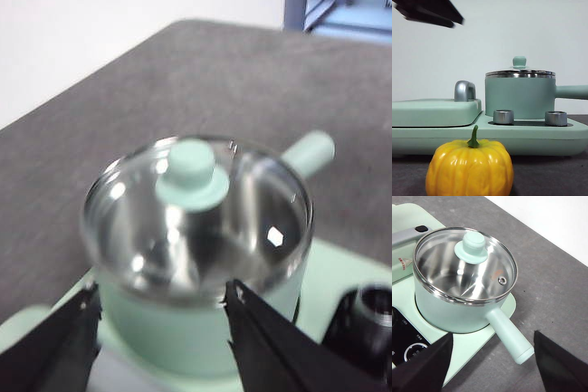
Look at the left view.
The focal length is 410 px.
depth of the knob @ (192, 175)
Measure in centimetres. 25.9 centimetres or so.
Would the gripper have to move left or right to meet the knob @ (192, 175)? Should be right.
